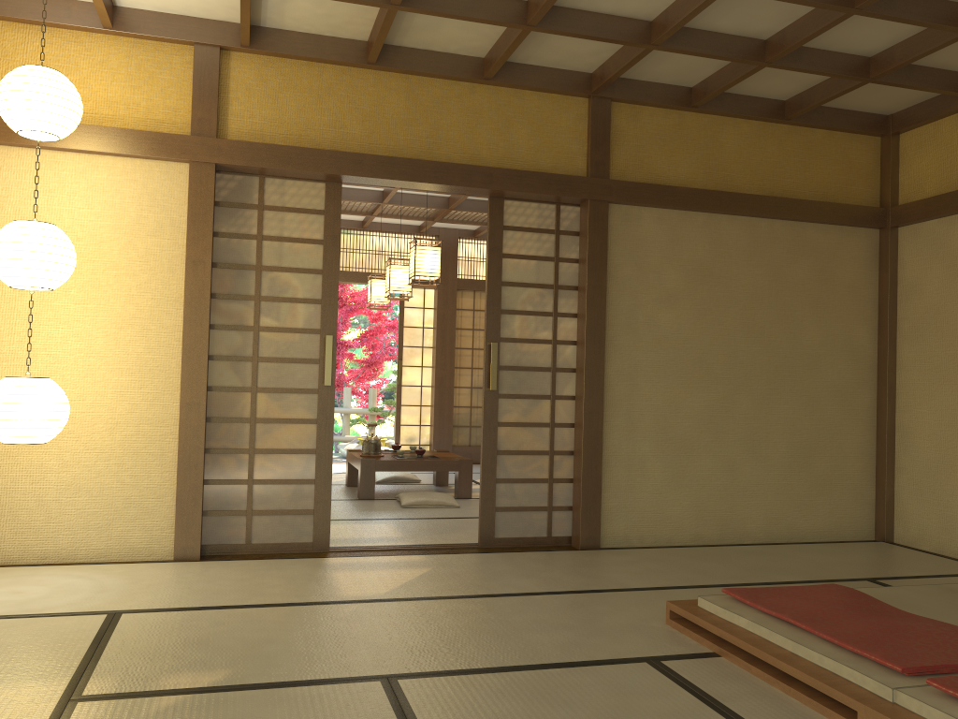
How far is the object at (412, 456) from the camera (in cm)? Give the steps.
Edges: (386, 456), (438, 456)
Actual size: about 46.8 cm
Apparent size = 438 - 386 = 52 px
Focal length: about 830 px
Depth = focal length * actual size / apparent size = 830 * 46.8 / 52 = 747.0 cm
